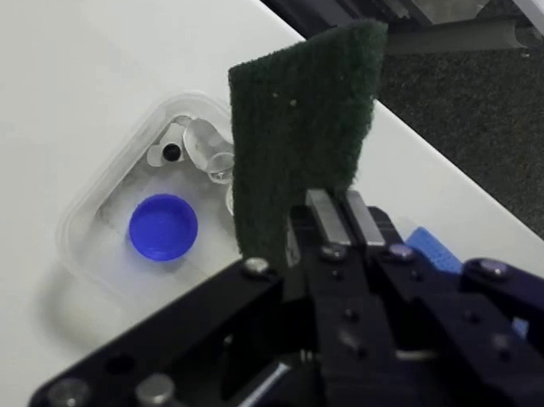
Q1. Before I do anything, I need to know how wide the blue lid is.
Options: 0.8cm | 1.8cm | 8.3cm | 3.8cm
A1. 3.8cm

